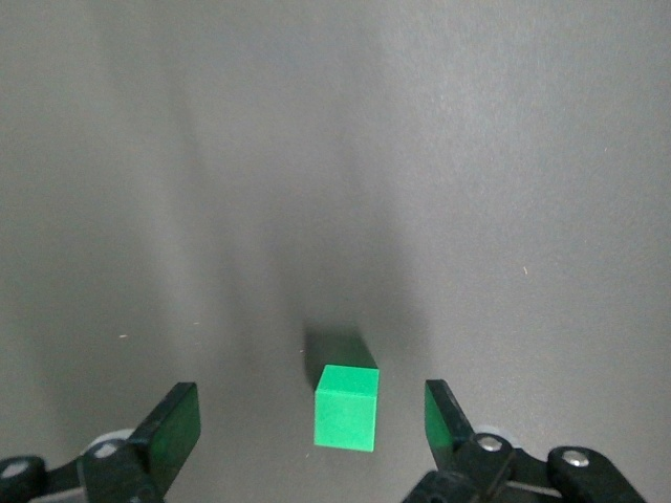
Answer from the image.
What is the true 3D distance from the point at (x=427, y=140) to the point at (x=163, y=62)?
16.3 centimetres
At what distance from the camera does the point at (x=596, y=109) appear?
21.6 centimetres
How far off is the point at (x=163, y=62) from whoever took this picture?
24.1 centimetres
